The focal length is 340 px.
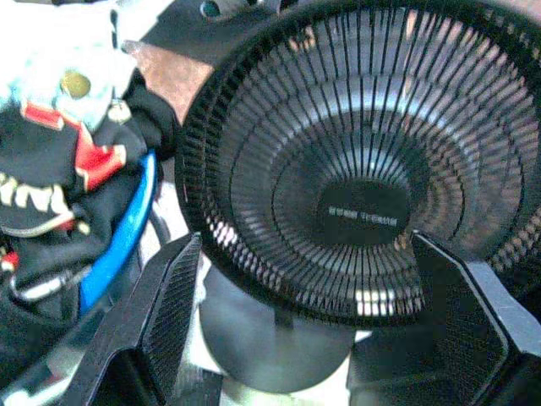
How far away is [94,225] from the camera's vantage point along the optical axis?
19.5cm

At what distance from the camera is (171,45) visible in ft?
3.387

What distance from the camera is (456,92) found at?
0.229 metres

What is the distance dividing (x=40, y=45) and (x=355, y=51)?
0.188m

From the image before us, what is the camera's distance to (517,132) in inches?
9.32

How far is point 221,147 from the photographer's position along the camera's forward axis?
0.288 m

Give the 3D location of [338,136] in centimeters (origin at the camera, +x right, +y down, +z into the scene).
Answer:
(5.3, -4.8, 26.2)

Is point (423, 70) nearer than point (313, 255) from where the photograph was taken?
Yes

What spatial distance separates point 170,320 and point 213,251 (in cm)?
27.3

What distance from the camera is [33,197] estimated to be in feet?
0.605

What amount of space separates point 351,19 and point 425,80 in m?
0.064

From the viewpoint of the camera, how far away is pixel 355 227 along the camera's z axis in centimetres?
29.6

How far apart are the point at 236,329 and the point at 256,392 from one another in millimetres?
115

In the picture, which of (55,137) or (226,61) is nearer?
(55,137)

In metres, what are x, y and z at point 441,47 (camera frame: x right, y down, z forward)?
(0.107, -0.094, 0.212)

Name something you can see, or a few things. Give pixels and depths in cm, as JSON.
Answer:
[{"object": "floor fan", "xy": [363, 161], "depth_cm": 26.8}]

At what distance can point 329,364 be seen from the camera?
0.652 m

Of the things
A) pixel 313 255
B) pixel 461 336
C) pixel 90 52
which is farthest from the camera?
pixel 313 255
